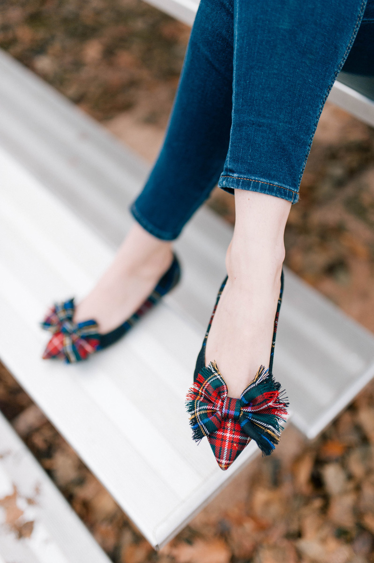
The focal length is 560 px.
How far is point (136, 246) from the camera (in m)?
0.886
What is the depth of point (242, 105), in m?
0.625
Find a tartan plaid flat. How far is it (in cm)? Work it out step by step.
Pixel: (233, 411)
Endpoints: (227, 278), (228, 467)
Size in the image = √((228 − 227)² + (467 − 278)²) = 189 px
True size ≈ 22.0 cm
Distance = focal length × true size ÷ size in the image = 560 × 22.0 ÷ 189 = 65.2 cm
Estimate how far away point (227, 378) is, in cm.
67.2
